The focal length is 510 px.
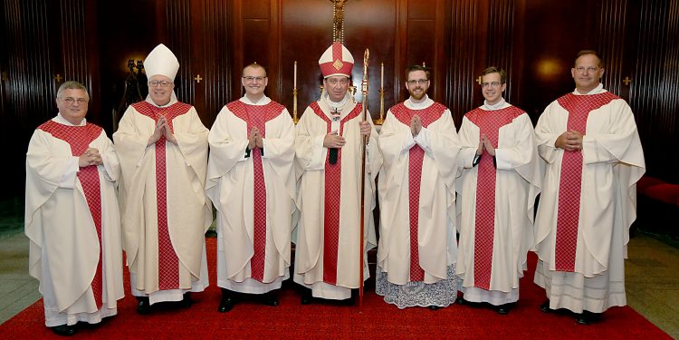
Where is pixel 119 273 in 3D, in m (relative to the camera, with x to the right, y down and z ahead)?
(-1.82, 0.85, 4.19)

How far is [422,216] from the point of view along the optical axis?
14.8 feet

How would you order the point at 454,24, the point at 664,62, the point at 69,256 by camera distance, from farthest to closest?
the point at 454,24, the point at 664,62, the point at 69,256

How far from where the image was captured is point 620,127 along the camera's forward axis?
13.8 feet

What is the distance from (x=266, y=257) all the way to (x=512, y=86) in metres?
6.13

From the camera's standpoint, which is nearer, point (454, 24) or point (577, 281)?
point (577, 281)

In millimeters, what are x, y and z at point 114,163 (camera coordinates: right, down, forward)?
(-1825, -51, 4121)

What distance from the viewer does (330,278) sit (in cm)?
462

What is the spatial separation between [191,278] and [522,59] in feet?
22.4

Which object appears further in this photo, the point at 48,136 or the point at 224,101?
the point at 224,101

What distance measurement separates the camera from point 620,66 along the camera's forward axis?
25.5 ft

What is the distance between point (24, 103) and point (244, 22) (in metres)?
3.94

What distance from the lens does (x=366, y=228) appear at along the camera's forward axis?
4.79 metres

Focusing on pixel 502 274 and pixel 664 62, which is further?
pixel 664 62

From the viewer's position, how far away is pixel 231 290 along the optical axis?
4637 mm

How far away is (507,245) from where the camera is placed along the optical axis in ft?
14.7

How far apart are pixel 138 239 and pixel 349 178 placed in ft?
6.23

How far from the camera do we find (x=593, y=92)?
436cm

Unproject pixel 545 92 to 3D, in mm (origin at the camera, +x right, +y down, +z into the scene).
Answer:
(3411, -1290, 8414)

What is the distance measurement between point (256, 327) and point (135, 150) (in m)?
1.78

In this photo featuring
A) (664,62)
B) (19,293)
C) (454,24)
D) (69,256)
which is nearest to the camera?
(69,256)

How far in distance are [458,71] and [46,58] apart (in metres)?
6.96

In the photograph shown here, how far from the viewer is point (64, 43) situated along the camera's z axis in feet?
27.1
